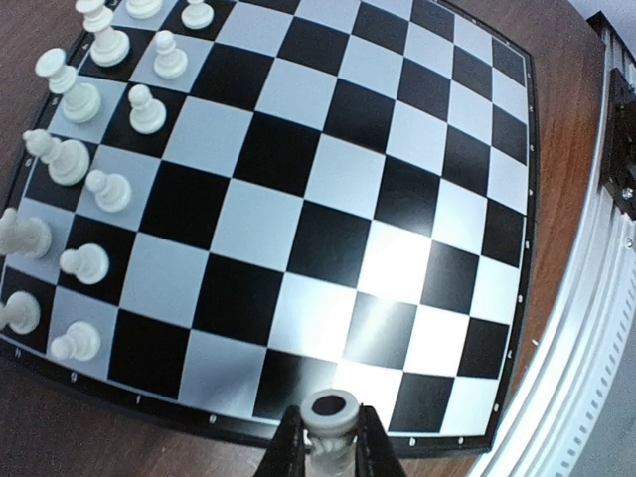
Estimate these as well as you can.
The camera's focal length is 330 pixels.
- pixel (x=596, y=214) depth value: 21.8 cm.
- camera depth of pixel (x=226, y=18): 13.6 cm.
- measured depth of pixel (x=606, y=172): 22.4 cm.
- farther item, pixel (x=539, y=85) vs pixel (x=79, y=119): Pixel (x=539, y=85).
- further back: pixel (x=280, y=351) or pixel (x=603, y=143): Pixel (x=603, y=143).
- real distance pixel (x=280, y=351) to pixel (x=226, y=18): 16.1 cm.
